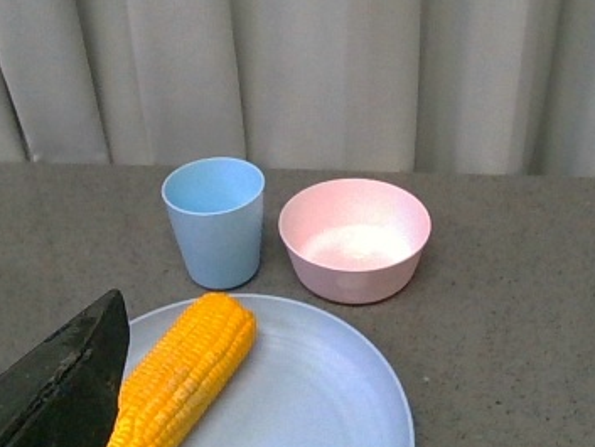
Query: To aim straight at the corn, how far up or down in the gripper's own frame should the gripper travel (m)? Positive means down.
Result: 0.235
Query: For alignment with the corn, what lateral step should the arm take (m)? Positive means right.
Result: -0.099
Query: what's the forward distance to the corn from the fingertips along the gripper's pointing direction
In m, please.
Result: 0.193
